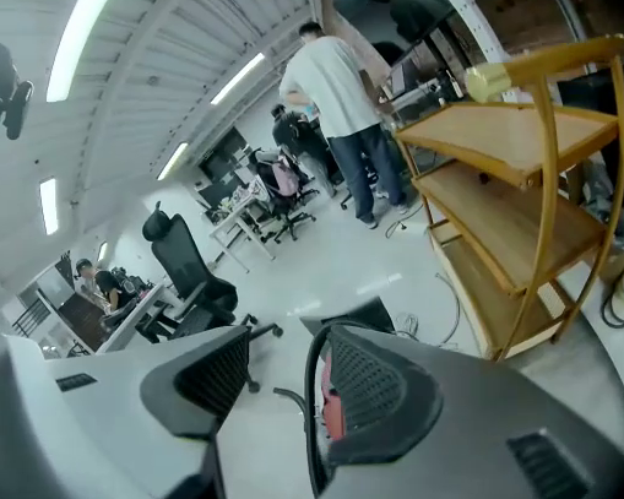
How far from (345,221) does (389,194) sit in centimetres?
63.3

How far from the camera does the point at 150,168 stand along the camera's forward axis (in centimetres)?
325.9

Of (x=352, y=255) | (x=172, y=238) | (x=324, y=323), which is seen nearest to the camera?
(x=324, y=323)

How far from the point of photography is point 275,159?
2066 mm

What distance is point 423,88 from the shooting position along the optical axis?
1.001 m

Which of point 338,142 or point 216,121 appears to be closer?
point 338,142

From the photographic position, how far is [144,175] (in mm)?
3233

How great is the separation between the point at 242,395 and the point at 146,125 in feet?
12.987

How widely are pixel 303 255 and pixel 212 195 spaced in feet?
5.586

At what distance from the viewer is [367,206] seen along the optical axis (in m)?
1.446

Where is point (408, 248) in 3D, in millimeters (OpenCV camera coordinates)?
(618, -2, 1139)

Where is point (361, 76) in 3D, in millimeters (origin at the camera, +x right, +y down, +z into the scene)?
(378, -1170, 974)

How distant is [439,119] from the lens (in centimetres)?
47.6

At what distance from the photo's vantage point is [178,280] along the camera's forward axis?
1.104m

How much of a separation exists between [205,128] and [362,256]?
4691mm

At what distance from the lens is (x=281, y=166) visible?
2.082m

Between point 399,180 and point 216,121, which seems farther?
point 216,121

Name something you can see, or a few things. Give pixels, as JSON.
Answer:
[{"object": "hose", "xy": [314, 416]}]
